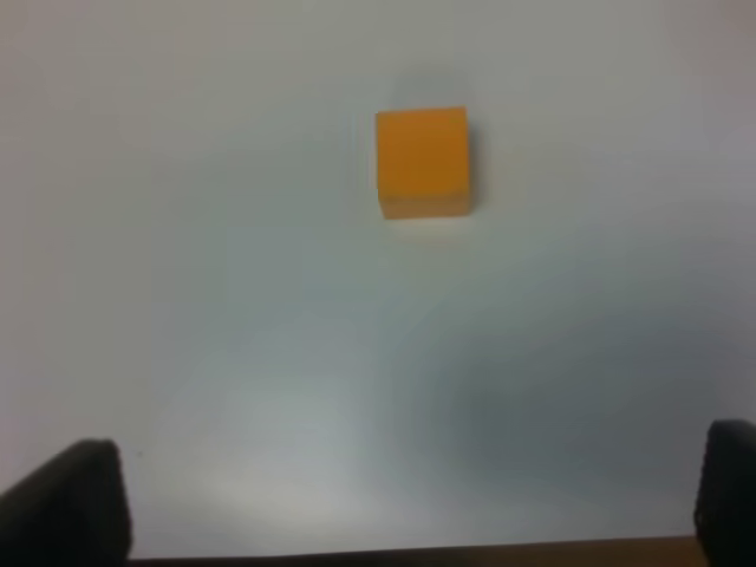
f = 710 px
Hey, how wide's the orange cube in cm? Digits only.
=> 4.1
